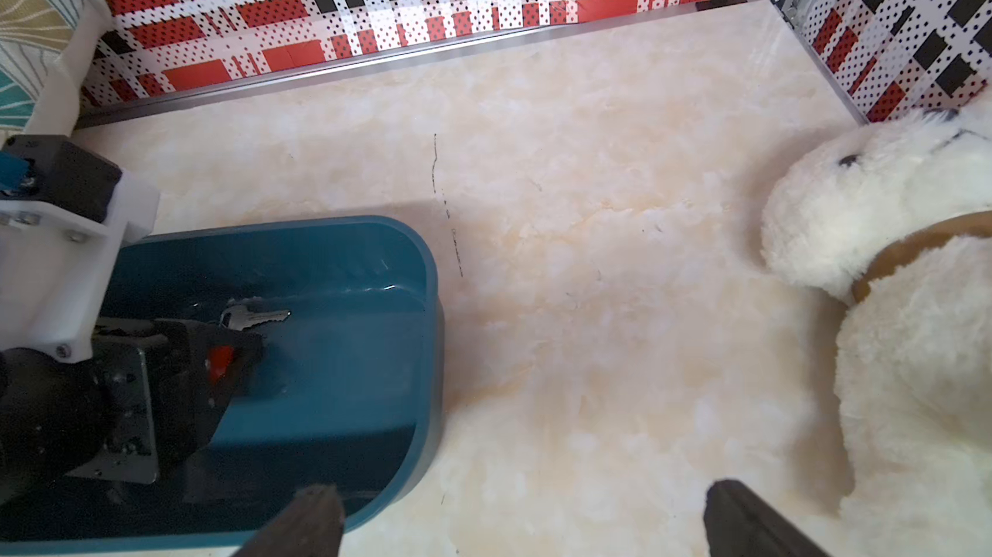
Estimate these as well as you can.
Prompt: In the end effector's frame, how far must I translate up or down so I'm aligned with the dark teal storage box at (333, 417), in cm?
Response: The gripper should go 9.9 centimetres down.

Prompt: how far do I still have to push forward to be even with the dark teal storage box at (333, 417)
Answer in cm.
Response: Something like 13.5 centimetres.

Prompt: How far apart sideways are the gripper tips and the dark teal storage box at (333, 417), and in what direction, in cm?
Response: 12.5 centimetres left, roughly.

